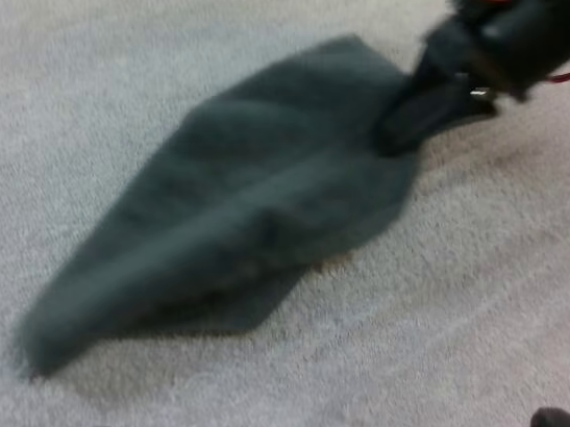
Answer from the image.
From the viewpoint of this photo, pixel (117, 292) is 32 cm away.
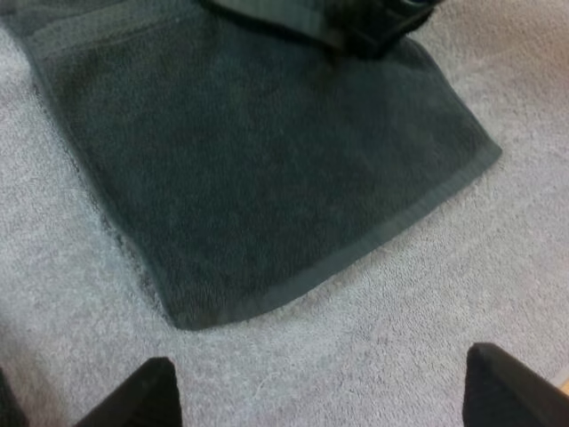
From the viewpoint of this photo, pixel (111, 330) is 27 cm away.
